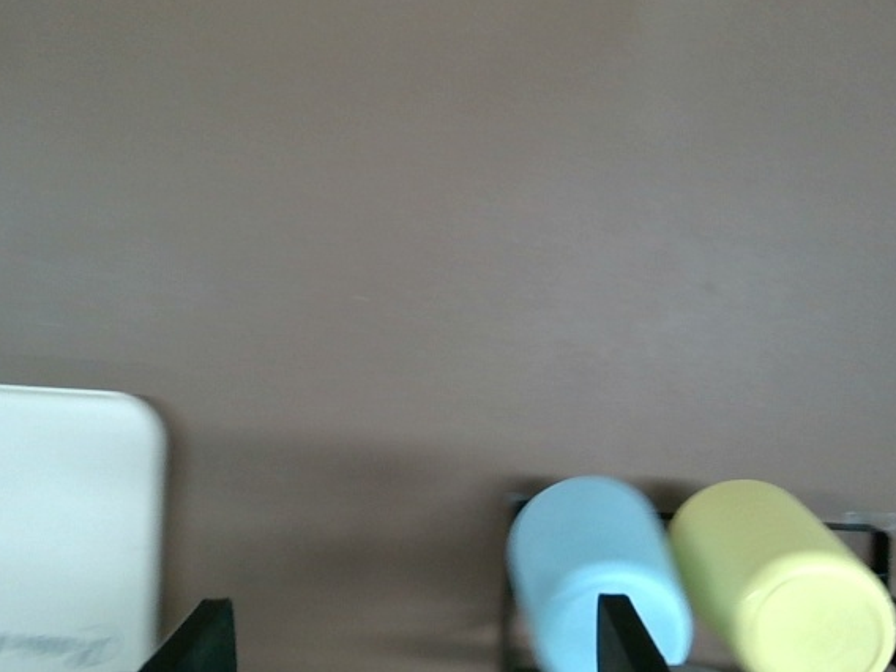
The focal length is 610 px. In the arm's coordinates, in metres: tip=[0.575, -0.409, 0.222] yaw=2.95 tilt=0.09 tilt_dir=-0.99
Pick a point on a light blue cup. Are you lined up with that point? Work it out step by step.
Light blue cup: pixel (587, 541)
Going straight down, the gripper lands at: (465, 466)
Gap right in the picture ≈ 0.059 m
Gap up in the picture ≈ -0.010 m
Picture right, in the arm's axes = (cos(yaw), sin(yaw)) = (cos(2.95), sin(2.95)) = (-0.982, 0.190)
Picture up, in the arm's axes = (-sin(yaw), cos(yaw)) = (-0.190, -0.982)
Move = gap right × picture right + gap up × picture up = 0.059 × (-0.982, 0.190) + (-0.010) × (-0.190, -0.982) = (-0.056, 0.021) m
Goal = tip + move = (0.575, -0.409) + (-0.056, 0.021) = (0.519, -0.388) m
Distance to move = √((-0.056)² + 0.021²) = 0.060 m
Lined up (within 0.02 m)? 0.060 ≥ 0.02, so no
